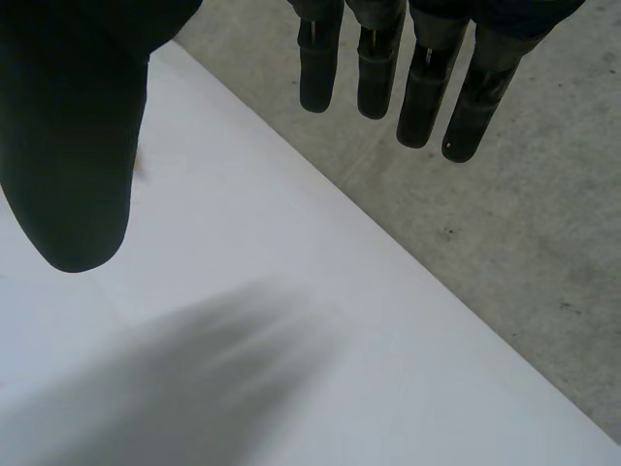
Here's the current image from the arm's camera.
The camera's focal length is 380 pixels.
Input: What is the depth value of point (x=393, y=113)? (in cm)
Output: 68.2 centimeters or so.
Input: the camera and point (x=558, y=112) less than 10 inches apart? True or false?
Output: False.
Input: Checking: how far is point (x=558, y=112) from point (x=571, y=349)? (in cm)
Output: It's about 36.5 centimeters.
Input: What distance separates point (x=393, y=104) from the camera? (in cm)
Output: Looks like 67.9 centimeters.
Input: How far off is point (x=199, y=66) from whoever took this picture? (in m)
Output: Close to 0.831 meters.
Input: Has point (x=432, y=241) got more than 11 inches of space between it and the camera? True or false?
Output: True.
